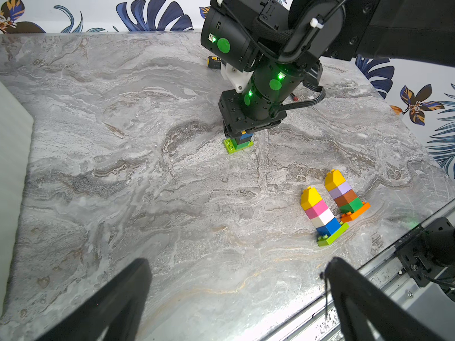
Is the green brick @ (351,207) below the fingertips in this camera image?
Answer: no
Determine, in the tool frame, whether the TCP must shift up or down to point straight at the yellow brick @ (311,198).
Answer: down
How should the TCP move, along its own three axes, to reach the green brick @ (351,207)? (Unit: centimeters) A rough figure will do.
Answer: 23 centimeters right, 17 centimeters down and 25 centimeters forward
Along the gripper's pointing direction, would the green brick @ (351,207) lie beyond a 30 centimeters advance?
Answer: no
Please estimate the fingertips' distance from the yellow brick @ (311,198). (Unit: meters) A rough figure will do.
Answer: 0.33 meters
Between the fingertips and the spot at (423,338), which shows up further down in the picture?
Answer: the spot at (423,338)
